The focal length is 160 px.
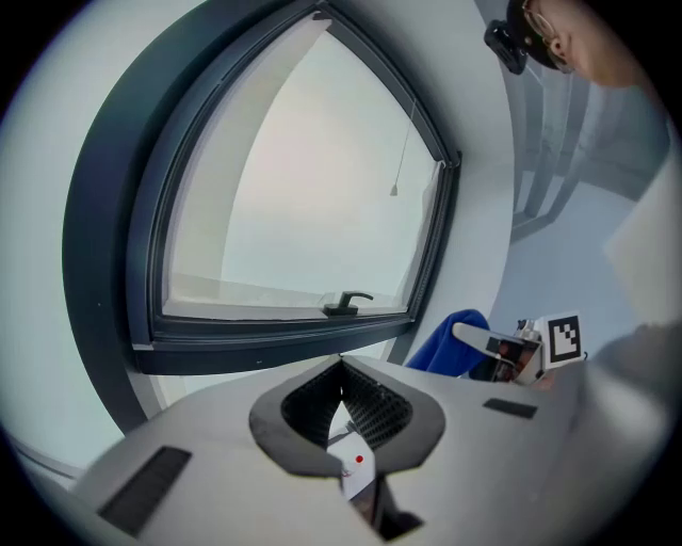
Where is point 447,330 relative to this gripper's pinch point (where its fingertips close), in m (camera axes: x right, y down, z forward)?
(0.156, 0.031, 0.103)

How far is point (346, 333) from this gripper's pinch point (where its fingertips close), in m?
0.29

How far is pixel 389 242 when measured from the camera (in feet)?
1.72

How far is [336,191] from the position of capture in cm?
34.5

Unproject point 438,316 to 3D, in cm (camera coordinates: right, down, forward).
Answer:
(42.7, 17.8, 62.2)

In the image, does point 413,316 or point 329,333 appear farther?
point 413,316

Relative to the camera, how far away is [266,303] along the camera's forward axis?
12.55 inches

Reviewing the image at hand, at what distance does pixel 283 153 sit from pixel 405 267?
22.82 inches

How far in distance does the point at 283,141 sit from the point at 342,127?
15.6 cm

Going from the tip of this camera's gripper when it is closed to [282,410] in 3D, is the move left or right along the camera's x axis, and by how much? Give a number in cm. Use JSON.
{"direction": "left", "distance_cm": 3.1}

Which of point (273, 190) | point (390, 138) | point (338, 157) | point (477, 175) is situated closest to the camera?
point (273, 190)

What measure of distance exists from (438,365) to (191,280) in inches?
16.37

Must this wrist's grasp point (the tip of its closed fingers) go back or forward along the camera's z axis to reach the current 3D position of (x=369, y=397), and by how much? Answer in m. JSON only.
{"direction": "back", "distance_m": 0.035}

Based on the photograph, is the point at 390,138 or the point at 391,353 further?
the point at 391,353

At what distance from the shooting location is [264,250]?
28.8 cm

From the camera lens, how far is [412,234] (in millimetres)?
612

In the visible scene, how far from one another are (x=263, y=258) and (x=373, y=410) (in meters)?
0.29

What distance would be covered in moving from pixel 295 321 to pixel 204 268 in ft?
0.64

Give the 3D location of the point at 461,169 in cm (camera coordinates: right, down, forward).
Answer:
(60.1, -52.0, 59.5)

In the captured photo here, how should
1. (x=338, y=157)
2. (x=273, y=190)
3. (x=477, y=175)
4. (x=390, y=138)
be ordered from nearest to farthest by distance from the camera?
(x=273, y=190) < (x=338, y=157) < (x=390, y=138) < (x=477, y=175)

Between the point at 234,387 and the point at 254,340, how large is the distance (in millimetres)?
208

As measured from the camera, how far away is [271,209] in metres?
0.27

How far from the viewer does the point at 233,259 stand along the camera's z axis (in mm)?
255

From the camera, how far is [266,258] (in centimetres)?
29.5

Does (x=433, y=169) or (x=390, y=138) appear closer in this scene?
(x=390, y=138)

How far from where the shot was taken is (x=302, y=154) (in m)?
0.27

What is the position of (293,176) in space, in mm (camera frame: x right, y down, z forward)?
(-88, -190, 276)
